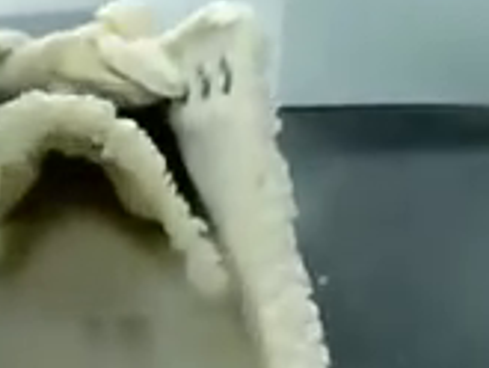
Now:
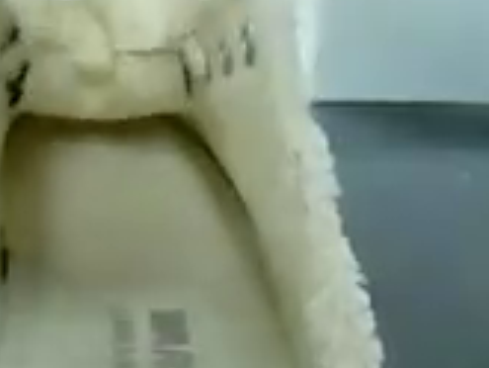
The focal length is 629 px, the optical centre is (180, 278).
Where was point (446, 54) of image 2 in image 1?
[409, 58]
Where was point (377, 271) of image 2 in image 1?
[340, 274]
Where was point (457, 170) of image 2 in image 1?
[419, 173]
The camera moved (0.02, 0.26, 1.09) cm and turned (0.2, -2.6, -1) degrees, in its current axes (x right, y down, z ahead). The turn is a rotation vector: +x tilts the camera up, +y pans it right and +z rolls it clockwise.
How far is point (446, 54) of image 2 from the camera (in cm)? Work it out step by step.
Match in image 1: (409, 58)
Lens distortion: too large to triangulate
Depth by eye: about 38.6 cm
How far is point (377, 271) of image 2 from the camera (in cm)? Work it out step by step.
Match in image 1: (340, 274)
Lens distortion: too large to triangulate
Depth by eye: about 21.6 cm
